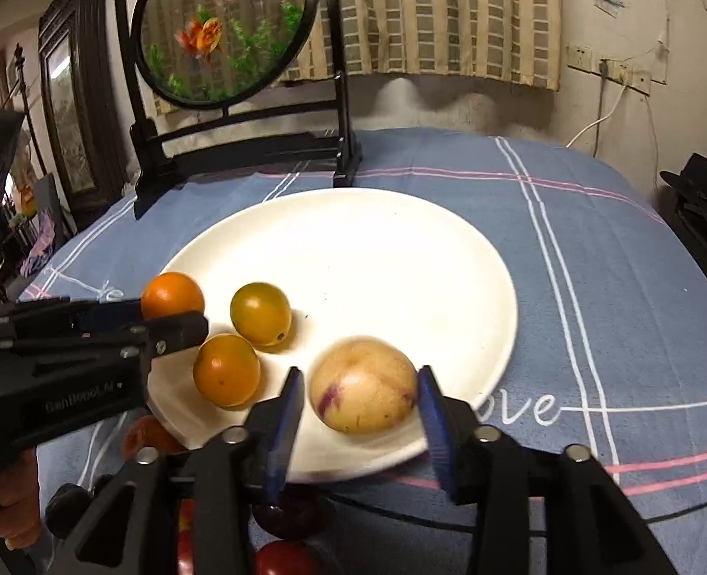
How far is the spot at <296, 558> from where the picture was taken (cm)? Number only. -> 9.0
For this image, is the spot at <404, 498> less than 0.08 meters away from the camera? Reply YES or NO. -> NO
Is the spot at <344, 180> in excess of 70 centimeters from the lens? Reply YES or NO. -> NO
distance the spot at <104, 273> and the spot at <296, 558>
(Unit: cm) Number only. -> 36.9
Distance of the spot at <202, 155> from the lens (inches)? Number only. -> 16.6
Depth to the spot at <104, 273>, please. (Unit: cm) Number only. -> 29.5
